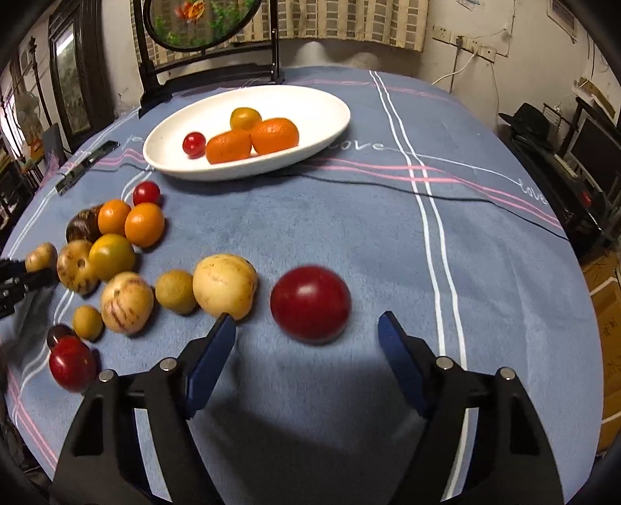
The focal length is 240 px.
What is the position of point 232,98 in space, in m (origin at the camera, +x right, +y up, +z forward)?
(-0.121, 0.249, 0.312)

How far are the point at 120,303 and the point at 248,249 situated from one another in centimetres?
9.3

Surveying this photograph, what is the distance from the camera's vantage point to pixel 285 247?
0.528 feet

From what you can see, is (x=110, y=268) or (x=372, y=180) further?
(x=372, y=180)

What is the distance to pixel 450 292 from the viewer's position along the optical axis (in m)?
0.136

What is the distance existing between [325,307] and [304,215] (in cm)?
9.2

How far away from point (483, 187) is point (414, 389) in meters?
0.224

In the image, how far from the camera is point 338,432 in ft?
0.304

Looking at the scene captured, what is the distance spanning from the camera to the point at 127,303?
0.108 m

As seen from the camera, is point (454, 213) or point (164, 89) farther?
point (164, 89)

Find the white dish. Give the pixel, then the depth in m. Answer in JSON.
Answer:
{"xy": [248, 166], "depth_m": 0.177}

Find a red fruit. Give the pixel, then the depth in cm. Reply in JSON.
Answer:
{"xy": [311, 303], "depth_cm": 10.3}

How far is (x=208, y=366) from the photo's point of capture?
77 mm

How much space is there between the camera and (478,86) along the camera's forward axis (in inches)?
27.76

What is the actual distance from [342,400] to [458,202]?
0.185 metres

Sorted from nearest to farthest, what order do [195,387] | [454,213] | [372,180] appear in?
[195,387] < [454,213] < [372,180]

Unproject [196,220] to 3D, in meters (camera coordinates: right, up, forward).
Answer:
(-0.091, 0.027, 0.179)

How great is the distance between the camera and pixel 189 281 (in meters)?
0.124

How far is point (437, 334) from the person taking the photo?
0.121 metres
